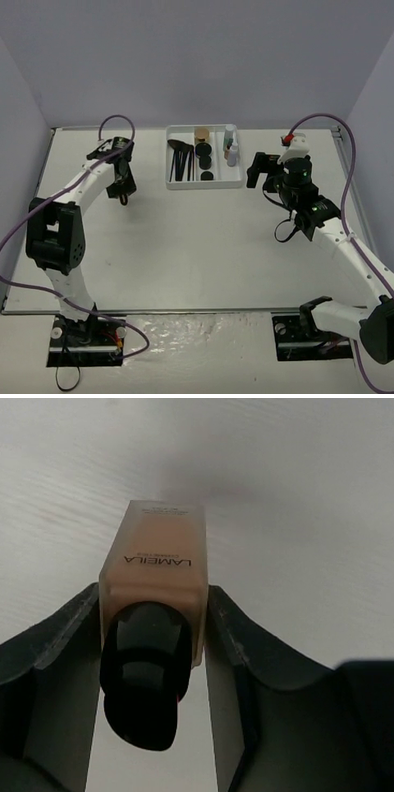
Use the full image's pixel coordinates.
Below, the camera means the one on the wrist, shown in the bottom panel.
Query: What's the range from the camera to the black-capped tan bottle at (156, 563)?
Result: Somewhere near 12.5 centimeters.
Query: How much is the width of the black-capped tan bottle at (156, 563)?
Result: It's about 2.9 centimeters across.
